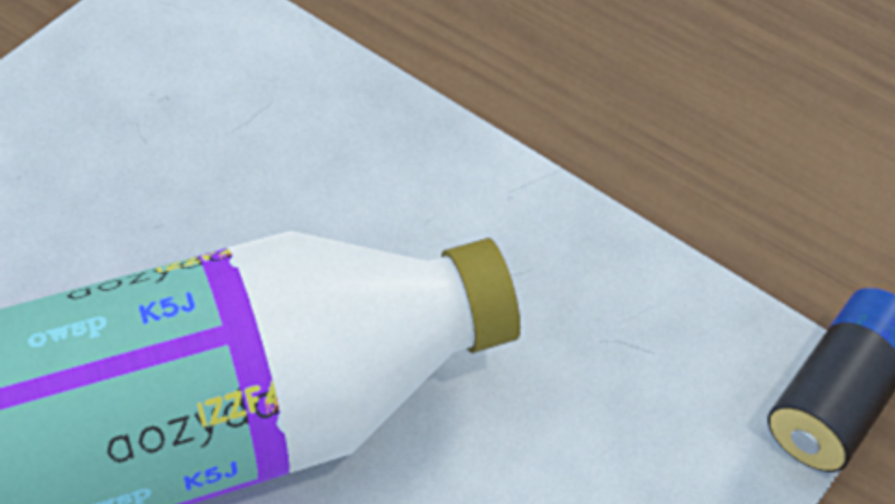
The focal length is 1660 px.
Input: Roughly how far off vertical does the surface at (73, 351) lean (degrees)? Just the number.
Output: 86
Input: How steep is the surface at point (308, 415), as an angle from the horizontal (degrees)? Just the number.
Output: 66
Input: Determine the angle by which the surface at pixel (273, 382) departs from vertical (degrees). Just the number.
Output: 45
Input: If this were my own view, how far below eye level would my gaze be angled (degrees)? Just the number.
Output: 54
